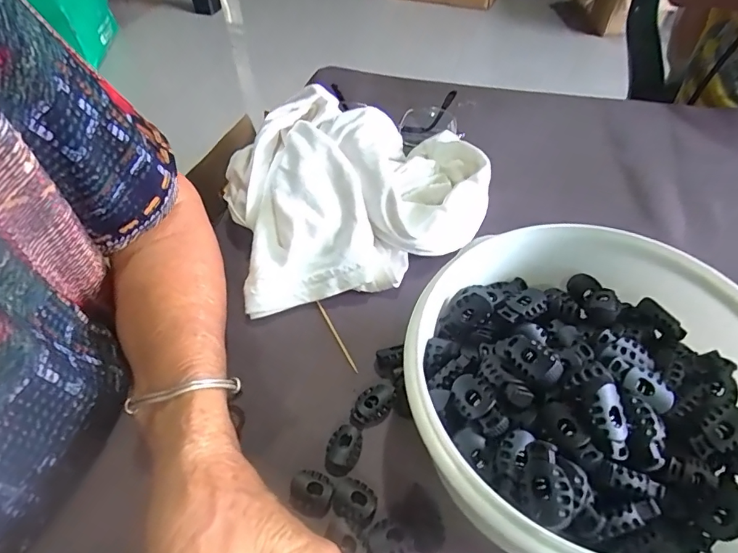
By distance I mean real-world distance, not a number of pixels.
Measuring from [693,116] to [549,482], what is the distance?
1.379 feet

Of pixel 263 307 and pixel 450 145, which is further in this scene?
pixel 450 145

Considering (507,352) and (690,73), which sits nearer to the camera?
(507,352)

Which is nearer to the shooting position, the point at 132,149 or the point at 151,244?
the point at 132,149

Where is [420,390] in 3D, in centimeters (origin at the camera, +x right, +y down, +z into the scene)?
(2.1, 4.7, 19.6)

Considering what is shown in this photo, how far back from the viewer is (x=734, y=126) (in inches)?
16.90

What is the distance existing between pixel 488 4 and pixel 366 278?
1.881 meters

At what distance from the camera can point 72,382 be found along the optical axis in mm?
231

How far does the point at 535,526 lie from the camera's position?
161mm

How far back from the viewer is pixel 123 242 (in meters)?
0.284

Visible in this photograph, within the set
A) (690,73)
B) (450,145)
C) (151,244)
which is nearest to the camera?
(151,244)

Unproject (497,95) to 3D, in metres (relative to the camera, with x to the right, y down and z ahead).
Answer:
(0.128, -0.180, 0.469)

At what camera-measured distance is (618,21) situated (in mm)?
1399

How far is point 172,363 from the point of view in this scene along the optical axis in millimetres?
238

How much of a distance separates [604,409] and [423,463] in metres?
0.103

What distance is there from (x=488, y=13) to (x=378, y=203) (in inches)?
67.53

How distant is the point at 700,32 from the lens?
0.490 metres

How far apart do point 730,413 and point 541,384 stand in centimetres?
8.5

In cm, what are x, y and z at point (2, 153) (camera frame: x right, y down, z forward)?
(-15.6, -5.2, 20.0)

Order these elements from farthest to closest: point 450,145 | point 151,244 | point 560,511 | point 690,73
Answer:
point 690,73
point 450,145
point 151,244
point 560,511

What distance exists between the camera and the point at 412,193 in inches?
13.44

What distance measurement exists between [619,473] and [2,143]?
0.281 metres

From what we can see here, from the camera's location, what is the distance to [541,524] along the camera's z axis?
0.527 feet
